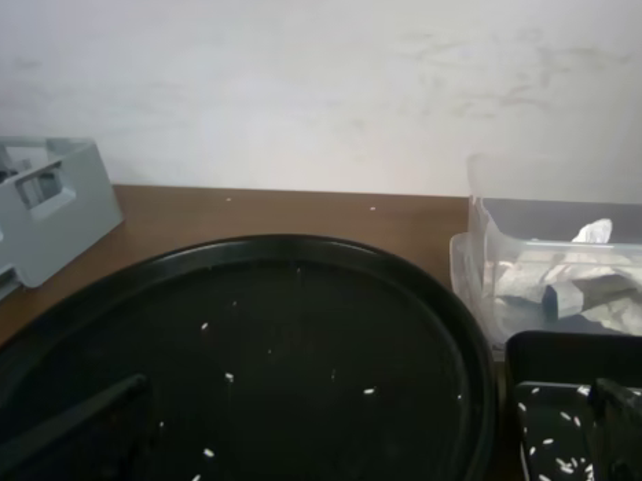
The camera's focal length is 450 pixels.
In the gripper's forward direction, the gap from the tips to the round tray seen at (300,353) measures 20 centimetres.
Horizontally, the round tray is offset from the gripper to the left.
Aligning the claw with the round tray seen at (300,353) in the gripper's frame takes 5 centimetres left and 15 centimetres down.
